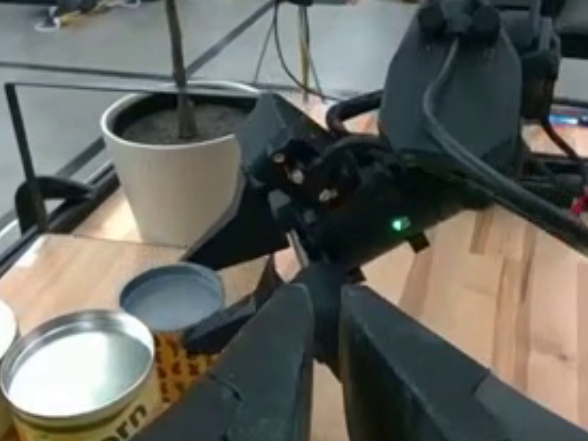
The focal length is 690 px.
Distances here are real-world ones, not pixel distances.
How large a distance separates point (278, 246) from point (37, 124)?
289.5 centimetres

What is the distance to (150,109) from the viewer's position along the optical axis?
577 millimetres

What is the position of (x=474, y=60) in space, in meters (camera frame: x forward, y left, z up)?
(0.301, -0.078, 0.070)

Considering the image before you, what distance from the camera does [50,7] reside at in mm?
4606

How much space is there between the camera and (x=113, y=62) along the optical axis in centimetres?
369.4

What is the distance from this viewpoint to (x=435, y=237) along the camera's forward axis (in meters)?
0.640

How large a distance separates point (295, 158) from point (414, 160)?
66mm

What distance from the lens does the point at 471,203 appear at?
36.4cm

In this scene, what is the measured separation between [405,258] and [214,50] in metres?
3.177

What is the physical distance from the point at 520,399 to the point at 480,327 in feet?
1.589

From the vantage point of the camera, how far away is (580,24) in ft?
3.167

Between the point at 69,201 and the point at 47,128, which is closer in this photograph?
the point at 69,201

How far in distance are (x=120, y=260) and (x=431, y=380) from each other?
493 mm

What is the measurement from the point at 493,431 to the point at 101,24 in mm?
4566

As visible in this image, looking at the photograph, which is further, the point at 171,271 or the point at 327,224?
the point at 171,271

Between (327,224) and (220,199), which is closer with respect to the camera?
(327,224)

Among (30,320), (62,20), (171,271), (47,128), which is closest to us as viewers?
(171,271)

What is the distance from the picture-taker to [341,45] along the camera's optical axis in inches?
141.19

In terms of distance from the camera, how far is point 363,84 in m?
3.151

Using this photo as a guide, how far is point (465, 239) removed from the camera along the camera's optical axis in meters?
0.634

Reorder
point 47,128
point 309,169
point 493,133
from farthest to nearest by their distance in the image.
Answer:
point 47,128 → point 309,169 → point 493,133

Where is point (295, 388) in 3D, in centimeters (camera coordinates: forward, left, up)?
(7.1, 0.0, -1.7)

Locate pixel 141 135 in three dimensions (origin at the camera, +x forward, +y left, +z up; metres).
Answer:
(0.549, 0.123, 0.069)
